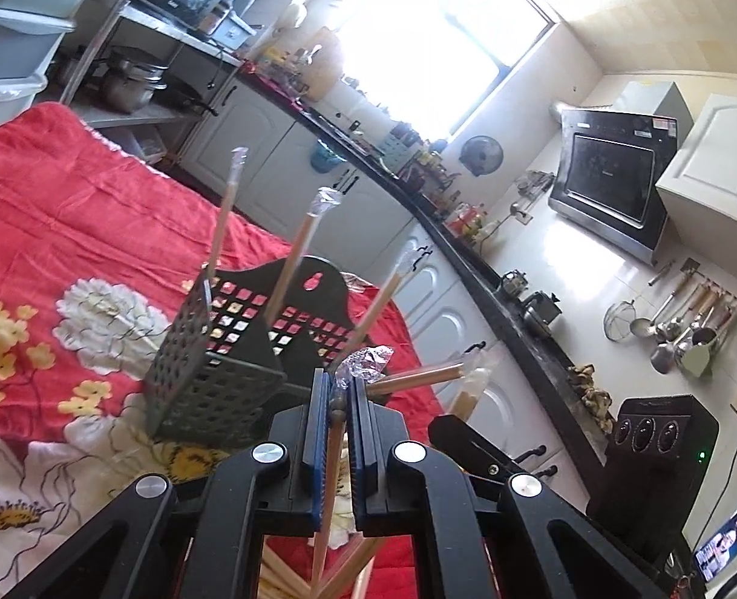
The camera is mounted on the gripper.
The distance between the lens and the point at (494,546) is 7 cm.
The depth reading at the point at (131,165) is 47 cm.
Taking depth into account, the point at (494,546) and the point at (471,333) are 106 cm apart.
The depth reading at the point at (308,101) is 217 cm.
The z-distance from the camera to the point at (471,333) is 108 cm.
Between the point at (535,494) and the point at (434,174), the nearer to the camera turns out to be the point at (535,494).
